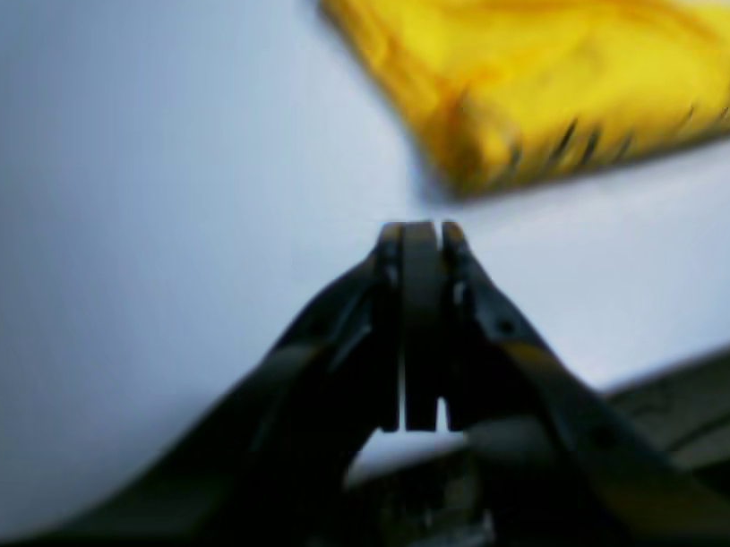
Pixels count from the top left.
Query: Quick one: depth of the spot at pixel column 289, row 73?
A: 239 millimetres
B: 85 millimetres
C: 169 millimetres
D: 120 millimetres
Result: A
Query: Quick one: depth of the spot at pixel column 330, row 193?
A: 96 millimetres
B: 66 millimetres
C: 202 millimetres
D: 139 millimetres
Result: C
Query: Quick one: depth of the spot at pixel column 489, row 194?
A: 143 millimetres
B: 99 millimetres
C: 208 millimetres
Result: C
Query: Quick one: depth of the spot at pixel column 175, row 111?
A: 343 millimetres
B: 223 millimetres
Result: B
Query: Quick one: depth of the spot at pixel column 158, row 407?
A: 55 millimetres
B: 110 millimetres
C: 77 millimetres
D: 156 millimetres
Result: D
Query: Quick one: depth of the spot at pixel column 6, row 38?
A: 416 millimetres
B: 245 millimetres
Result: B
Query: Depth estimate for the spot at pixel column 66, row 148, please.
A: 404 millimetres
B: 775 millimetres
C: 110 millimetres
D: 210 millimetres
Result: D
